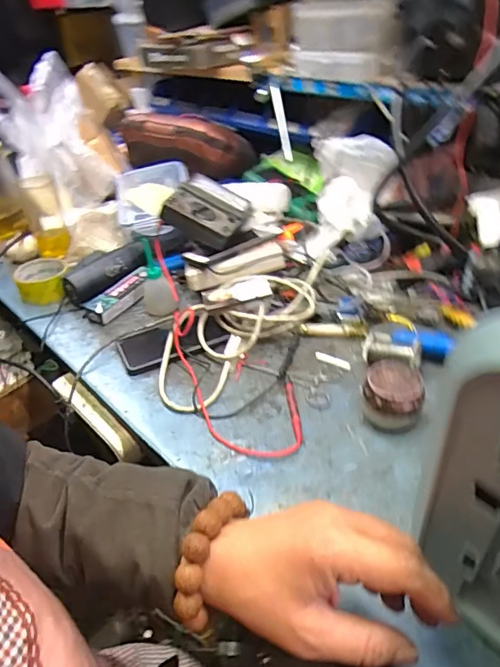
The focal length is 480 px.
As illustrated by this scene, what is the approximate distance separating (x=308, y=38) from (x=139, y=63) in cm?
53.8

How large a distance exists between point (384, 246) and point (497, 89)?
0.247 m

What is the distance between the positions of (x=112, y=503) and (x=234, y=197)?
24.92 inches

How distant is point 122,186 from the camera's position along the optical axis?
1.008 meters

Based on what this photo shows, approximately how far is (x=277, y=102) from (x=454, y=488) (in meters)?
0.804

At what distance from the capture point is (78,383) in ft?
2.085

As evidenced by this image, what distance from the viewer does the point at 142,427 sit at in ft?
1.776

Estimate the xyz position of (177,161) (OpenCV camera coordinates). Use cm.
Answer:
(-15.3, -36.0, 100.0)

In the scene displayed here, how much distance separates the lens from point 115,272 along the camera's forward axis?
77.7 centimetres

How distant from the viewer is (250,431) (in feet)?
1.748

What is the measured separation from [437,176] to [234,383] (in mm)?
578

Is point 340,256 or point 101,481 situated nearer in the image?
point 101,481

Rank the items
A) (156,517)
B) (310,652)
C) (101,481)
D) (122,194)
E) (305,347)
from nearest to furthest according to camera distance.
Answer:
(310,652) → (156,517) → (101,481) → (305,347) → (122,194)

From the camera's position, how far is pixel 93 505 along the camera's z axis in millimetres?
347

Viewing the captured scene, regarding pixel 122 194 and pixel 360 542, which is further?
pixel 122 194

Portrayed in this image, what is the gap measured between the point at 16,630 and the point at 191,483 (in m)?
0.149

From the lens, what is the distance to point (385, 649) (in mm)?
273

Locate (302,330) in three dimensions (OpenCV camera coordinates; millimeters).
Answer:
(74, -4, 669)

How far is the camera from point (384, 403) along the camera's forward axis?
1.608 ft

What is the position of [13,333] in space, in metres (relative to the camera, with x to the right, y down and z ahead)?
(-0.439, 0.000, 0.870)

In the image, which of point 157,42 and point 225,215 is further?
point 157,42

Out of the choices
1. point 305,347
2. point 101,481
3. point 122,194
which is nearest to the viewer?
point 101,481

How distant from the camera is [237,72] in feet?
3.255
